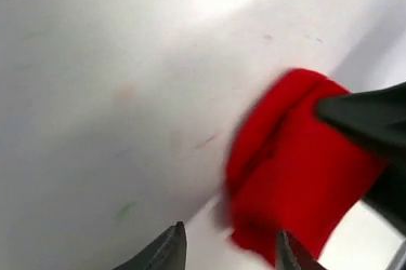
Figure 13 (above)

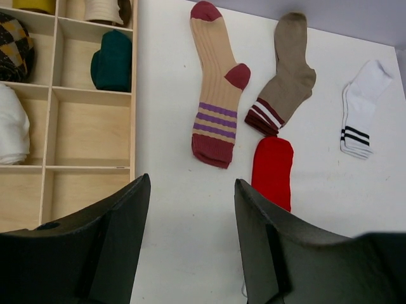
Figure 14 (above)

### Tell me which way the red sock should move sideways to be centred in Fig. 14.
Left.

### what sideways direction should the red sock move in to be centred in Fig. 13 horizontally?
Left.

